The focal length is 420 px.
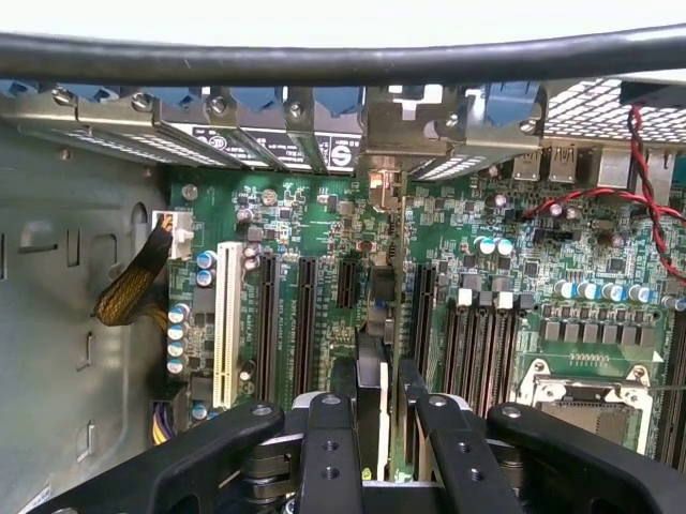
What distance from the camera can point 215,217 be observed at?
0.728ft

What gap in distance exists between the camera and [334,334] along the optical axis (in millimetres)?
228

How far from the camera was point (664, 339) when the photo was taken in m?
0.228

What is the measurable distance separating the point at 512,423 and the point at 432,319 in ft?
0.416

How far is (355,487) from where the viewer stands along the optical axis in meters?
0.073

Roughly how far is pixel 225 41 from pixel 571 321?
224 millimetres

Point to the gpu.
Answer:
[381,322]

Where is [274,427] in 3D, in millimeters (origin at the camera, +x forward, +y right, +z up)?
(100, -16, -39)

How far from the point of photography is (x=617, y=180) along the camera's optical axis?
192mm

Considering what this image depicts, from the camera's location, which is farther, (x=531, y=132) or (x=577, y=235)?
(x=577, y=235)

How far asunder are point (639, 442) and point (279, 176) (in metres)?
0.247

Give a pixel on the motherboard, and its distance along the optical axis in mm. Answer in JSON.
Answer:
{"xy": [504, 290], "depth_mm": 221}

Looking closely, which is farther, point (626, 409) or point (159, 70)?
point (626, 409)

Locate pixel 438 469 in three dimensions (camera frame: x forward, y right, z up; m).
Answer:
(0.081, 0.019, -0.040)

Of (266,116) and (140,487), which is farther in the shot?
(266,116)

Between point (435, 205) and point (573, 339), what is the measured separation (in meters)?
0.102

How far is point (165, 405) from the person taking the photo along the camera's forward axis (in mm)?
209

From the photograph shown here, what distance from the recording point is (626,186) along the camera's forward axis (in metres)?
0.192

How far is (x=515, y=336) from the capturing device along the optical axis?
0.224 meters
